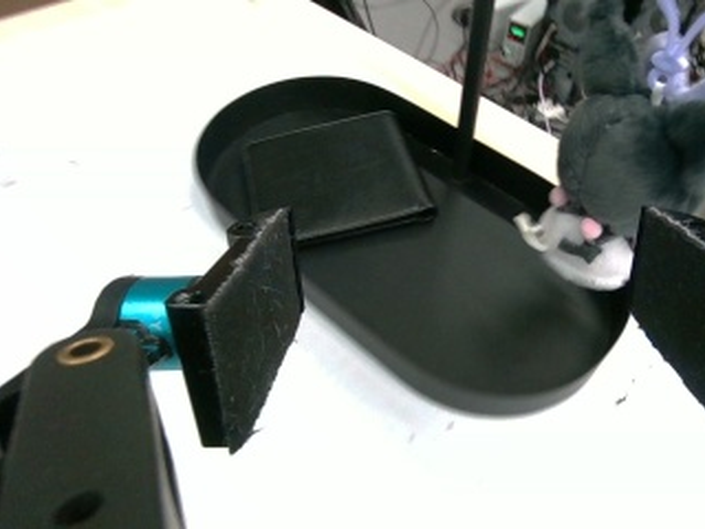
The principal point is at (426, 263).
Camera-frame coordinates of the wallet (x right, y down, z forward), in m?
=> (-0.063, -0.062, 0.319)
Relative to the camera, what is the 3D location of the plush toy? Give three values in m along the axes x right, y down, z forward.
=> (0.101, -0.056, 0.206)
